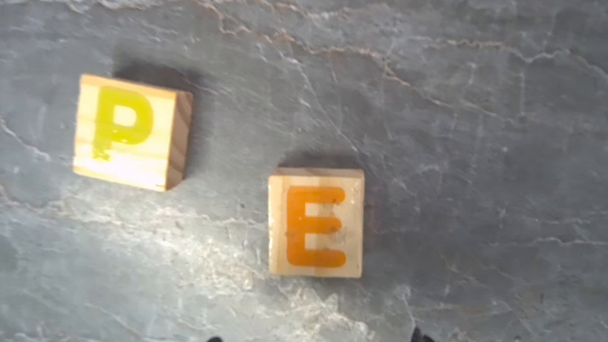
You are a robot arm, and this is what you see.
[INFO] the block at <314, 197> grip opening (centimetres): 2.8
[INFO] the block at <314, 197> distance to camera (centimetres): 11.1
